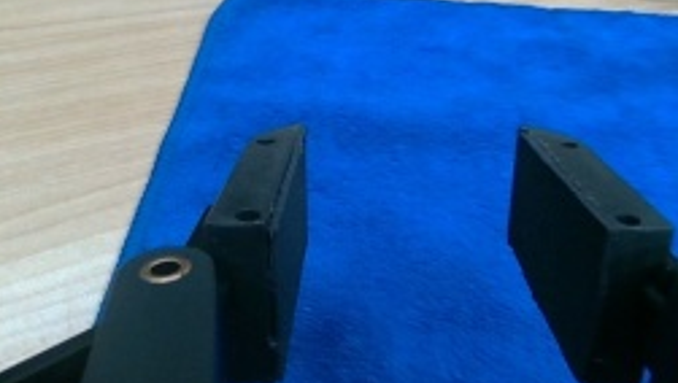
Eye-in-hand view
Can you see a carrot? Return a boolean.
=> False
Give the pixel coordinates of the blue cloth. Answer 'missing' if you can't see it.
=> (409, 157)
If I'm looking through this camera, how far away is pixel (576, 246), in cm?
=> 8.0 cm.
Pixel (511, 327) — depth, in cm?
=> 16.7 cm.
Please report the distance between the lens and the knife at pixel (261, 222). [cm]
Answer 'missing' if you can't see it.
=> missing
